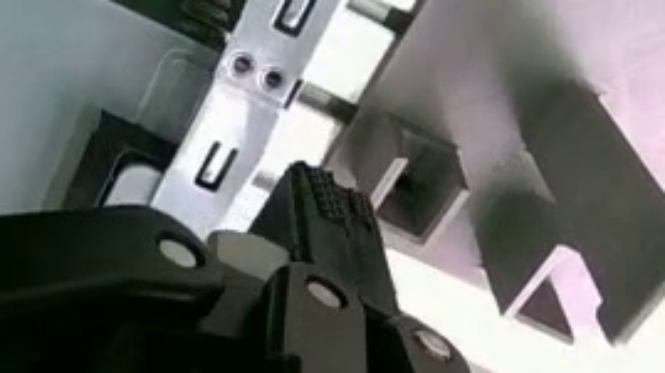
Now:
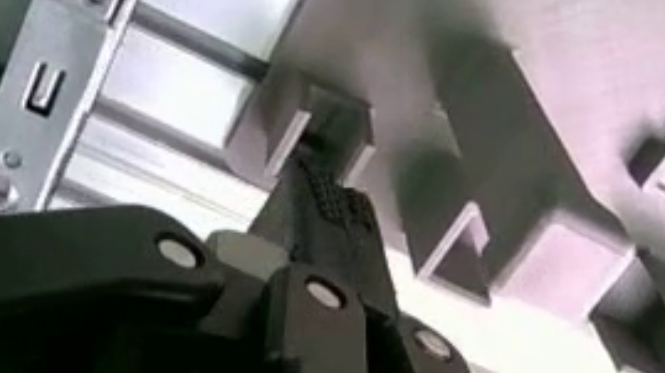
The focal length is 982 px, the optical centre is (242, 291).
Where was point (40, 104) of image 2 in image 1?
[209, 180]
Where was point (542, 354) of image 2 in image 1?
out of view
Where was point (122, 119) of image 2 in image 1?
hidden
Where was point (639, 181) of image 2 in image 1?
out of view
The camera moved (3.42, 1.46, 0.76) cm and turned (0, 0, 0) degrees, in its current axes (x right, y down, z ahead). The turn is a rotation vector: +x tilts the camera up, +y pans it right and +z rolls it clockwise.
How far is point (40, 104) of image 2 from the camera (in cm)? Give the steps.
Match in image 1: (209, 180)
Lens distortion: small
Without the rotation = (209, 180) rotated by (0, 0, 0) degrees = (209, 180)
Parallax in x = 209 − 40 = 169 px
Pixels from centre = 209 − 242 = -33 px
Depth = (focal length × move right − pixels from centre × move ahead) ÷ parallax = (982 × 3.42 − (-33) × 0.76) ÷ 169 = (3358.44 − (-25.08)) ÷ 169 = 3383.52 ÷ 169 = 20.0 cm
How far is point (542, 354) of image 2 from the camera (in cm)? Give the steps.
Match in image 1: out of view, so can't triangulate
Depth ≈ 43.7 cm
